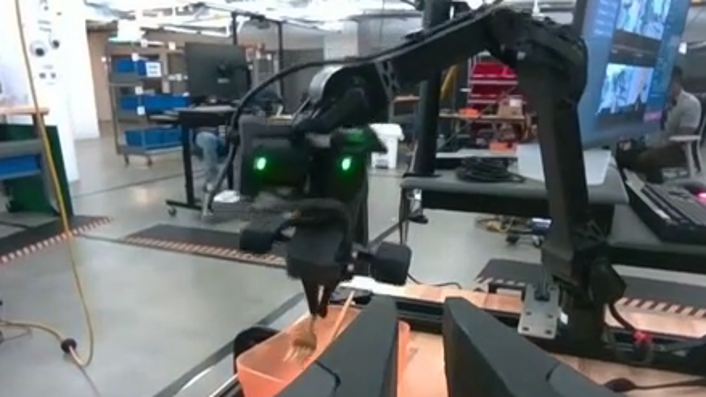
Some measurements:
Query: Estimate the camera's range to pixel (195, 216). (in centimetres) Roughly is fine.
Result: 463 cm
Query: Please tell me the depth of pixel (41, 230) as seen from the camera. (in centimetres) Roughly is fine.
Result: 418 cm
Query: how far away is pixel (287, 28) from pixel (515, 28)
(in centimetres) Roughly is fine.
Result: 565 cm
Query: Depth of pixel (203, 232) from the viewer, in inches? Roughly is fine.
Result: 164 in
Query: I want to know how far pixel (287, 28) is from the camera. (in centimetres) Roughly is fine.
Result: 586 cm
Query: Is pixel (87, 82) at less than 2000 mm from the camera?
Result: no
